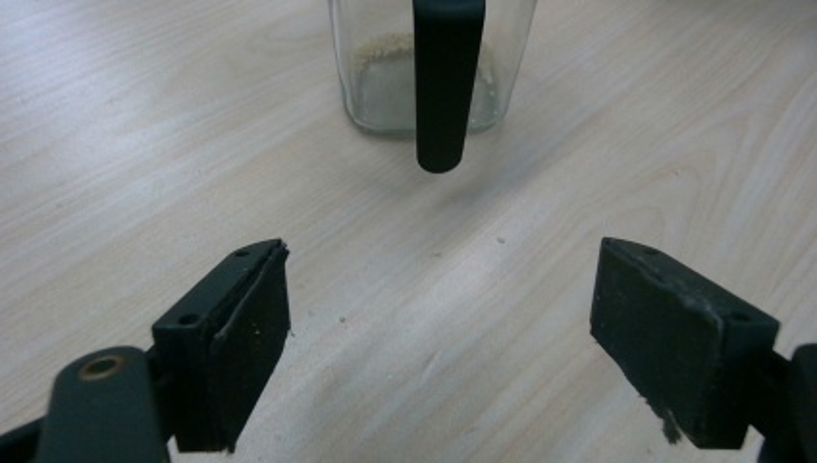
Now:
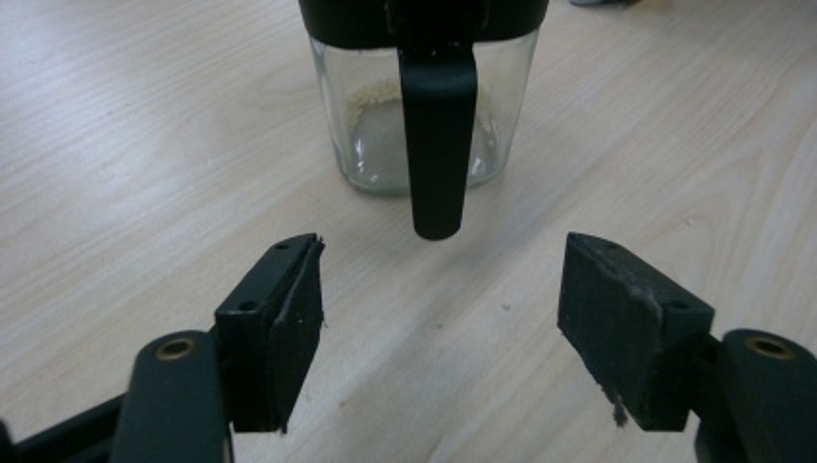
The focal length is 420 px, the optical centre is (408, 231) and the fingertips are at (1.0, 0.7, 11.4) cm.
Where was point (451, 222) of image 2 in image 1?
[454, 157]
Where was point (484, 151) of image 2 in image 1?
[485, 100]
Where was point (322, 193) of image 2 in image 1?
[327, 133]
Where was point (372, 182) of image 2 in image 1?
[377, 124]
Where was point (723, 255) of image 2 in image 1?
[707, 203]
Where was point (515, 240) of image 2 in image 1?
[512, 181]
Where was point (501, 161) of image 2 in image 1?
[501, 110]
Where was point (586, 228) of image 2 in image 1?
[581, 174]
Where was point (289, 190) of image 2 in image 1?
[295, 129]
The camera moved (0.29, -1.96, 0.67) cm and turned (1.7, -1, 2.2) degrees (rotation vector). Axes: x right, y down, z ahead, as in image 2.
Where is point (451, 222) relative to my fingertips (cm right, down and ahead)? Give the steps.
In image 1: (454, 157)
Lens distortion: small
With the camera's turn undone = (454, 157) rotated by (-1.7, 1, -2.2) degrees = (459, 168)
Parallax in y = 168 - 222 = -54 px
Pixels from centre = 168 - 231 = -63 px
Depth = (focal length * move down - pixels from centre * move ahead) / parallax = (420 * (-1.96) - (-63) * 0.67) / (-54) = (-823.2 - (-42.21)) / (-54) = -780.99 / (-54) = 14.5 cm
Right of the camera = (x - centre x) * depth / focal length = (451 - 408) * 14.5 / 420 = 1.5 cm
Down from the camera = (y - centre y) * depth / focal length = (222 - 231) * 14.5 / 420 = -0.3 cm
Offset = (right, down, depth) - fingertips = (1.5, -0.3, 14.5) - (1.0, 0.7, 11.4) = (0.5, -1.0, 3.1) cm
Would the fingertips close on that exact spot? no
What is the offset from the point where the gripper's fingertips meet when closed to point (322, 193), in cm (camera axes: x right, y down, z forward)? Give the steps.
In image 1: (327, 133)
Lens distortion: small
With the camera's turn undone = (327, 133) rotated by (-1.7, 1, -2.2) degrees = (332, 149)
Parallax in y = 149 - 193 = -44 px
Pixels from centre = 149 - 231 = -82 px
Depth = (focal length * move down - pixels from centre * move ahead) / parallax = (420 * (-1.96) - (-82) * 0.67) / (-44) = (-823.2 - (-54.94)) / (-44) = -768.26 / (-44) = 17.5 cm
Right of the camera = (x - centre x) * depth / focal length = (322 - 408) * 17.5 / 420 = -3.6 cm
Down from the camera = (y - centre y) * depth / focal length = (193 - 231) * 17.5 / 420 = -1.6 cm
Offset = (right, down, depth) - fingertips = (-3.6, -1.6, 17.5) - (1.0, 0.7, 11.4) = (-4.6, -2.3, 6.1) cm
Would the fingertips close on that exact spot? no
